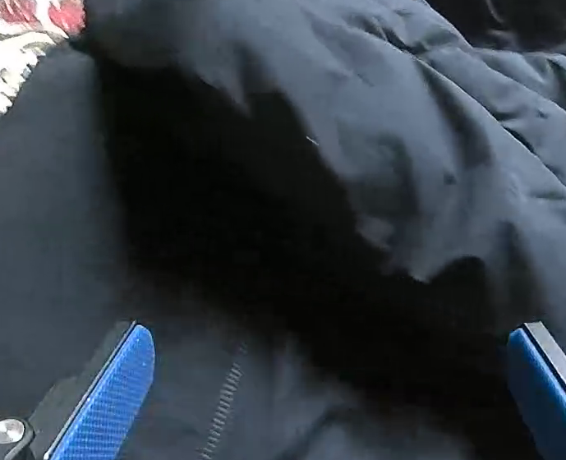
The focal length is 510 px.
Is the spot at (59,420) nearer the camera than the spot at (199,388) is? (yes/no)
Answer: Yes
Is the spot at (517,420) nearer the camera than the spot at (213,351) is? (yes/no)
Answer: No
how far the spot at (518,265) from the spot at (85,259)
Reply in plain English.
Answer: The vector from the spot at (518,265) to the spot at (85,259) has a length of 14.9 cm.
